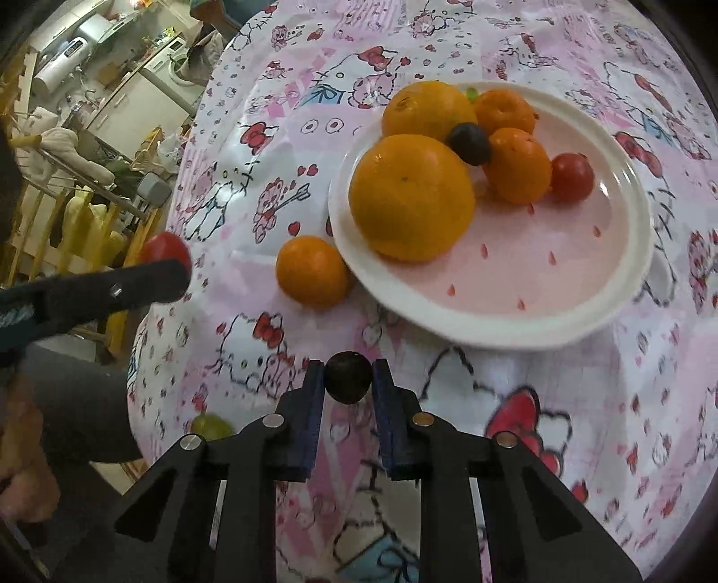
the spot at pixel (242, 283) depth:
18.8 cm
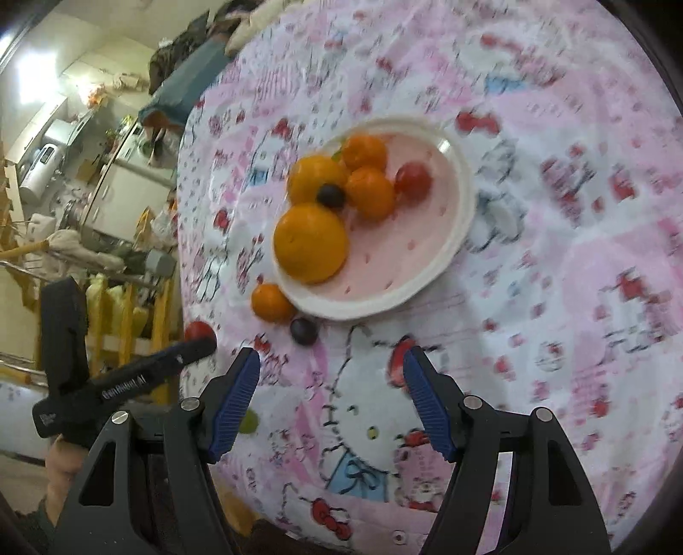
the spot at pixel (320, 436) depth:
18.8 cm
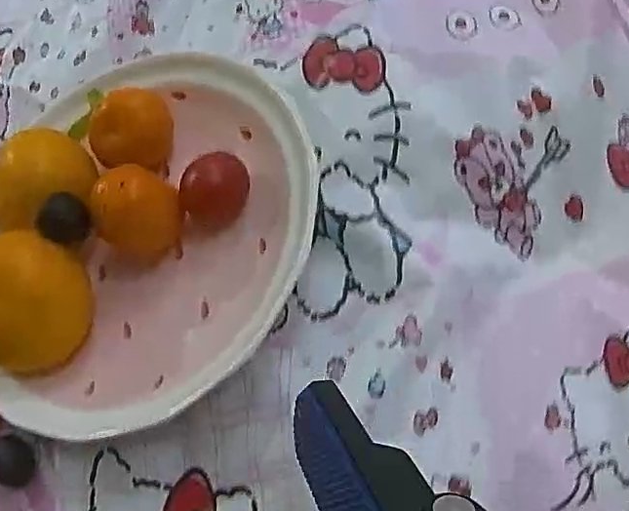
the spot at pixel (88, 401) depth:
24.1 cm
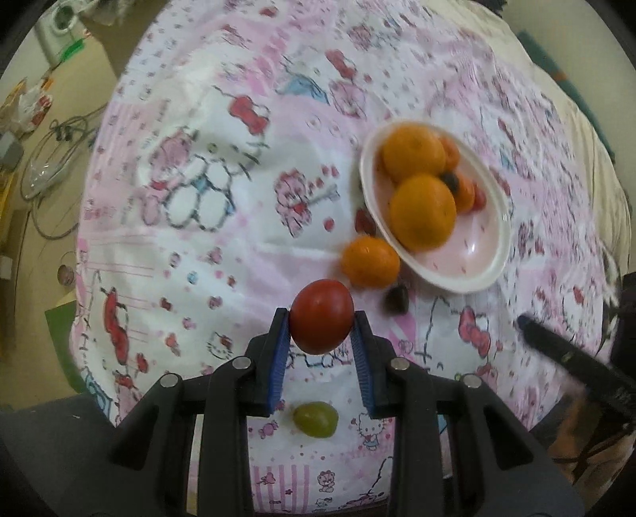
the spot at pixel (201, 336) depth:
14.5 cm
